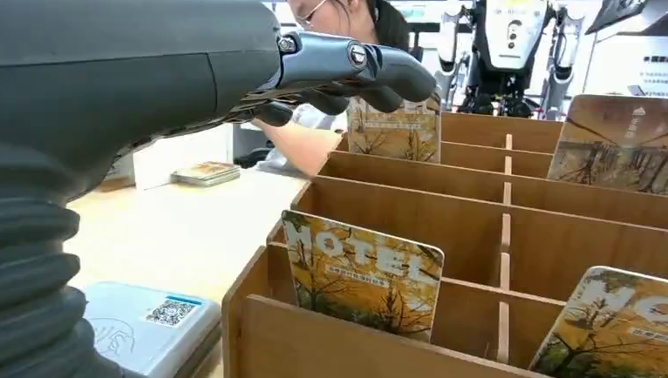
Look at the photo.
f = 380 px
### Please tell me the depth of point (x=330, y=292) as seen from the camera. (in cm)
13.8 centimetres

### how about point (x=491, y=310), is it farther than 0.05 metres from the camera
yep

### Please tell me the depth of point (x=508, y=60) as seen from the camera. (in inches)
60.6 inches

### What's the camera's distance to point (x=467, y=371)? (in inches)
4.5 inches

